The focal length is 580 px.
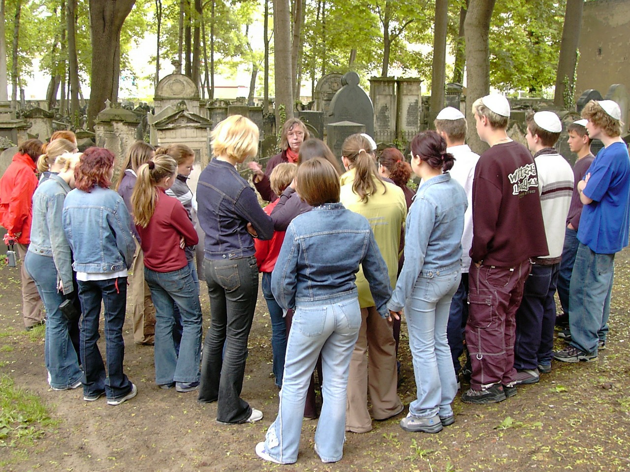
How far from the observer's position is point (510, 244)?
3.88 m

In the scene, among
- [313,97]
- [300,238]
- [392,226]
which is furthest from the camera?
[313,97]

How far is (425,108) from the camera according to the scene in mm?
23062

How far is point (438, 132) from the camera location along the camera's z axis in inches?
163

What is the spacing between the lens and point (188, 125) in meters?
10.6

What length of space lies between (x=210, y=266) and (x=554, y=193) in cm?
257

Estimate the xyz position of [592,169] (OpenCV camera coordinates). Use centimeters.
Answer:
(221, -53, 466)

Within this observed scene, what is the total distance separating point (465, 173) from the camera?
13.7 feet

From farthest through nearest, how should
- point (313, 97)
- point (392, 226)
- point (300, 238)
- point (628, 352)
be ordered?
point (313, 97), point (628, 352), point (392, 226), point (300, 238)

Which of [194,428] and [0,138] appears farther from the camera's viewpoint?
[0,138]

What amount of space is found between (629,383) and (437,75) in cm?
1671

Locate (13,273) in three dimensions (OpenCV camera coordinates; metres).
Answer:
(-4.13, 0.51, 8.00)

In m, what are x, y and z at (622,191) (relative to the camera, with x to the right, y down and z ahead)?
(2.43, -0.35, 4.62)

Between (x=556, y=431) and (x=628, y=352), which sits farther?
(x=628, y=352)

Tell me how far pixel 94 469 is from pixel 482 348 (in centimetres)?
263

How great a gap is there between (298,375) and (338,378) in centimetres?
24

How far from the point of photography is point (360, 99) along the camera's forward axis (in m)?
13.2

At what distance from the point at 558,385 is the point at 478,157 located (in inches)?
70.3

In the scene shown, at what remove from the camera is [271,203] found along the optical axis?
443 centimetres

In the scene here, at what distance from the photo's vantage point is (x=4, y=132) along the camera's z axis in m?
10.1

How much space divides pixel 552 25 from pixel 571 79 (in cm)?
1411

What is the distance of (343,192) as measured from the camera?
3.81 m

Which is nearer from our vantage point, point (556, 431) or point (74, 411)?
point (556, 431)
